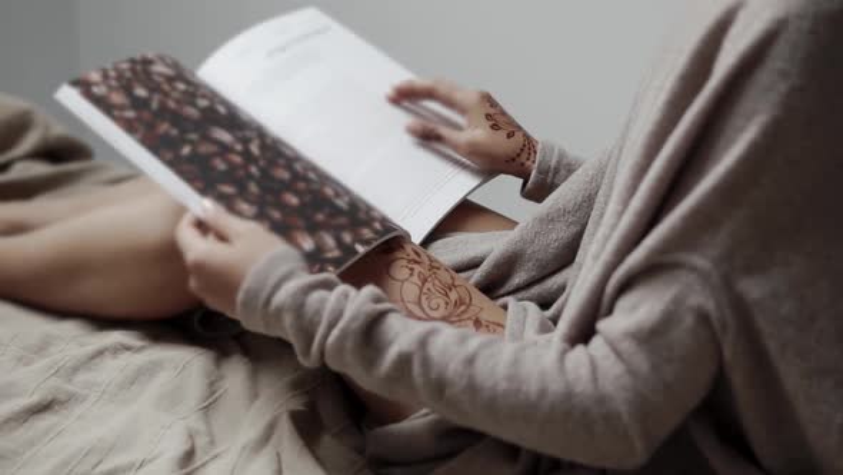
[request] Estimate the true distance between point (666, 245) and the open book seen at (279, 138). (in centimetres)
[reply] My estimate is 36.0 cm.
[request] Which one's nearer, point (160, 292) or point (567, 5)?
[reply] Point (160, 292) is closest.
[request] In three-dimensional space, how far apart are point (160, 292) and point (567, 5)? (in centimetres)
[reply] It comes to 67.0 cm.
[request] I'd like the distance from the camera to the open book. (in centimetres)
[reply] 101.6 cm.
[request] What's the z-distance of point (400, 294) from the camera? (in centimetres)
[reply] Its depth is about 96.2 cm.
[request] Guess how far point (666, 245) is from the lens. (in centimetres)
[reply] Roughly 79.9 cm.
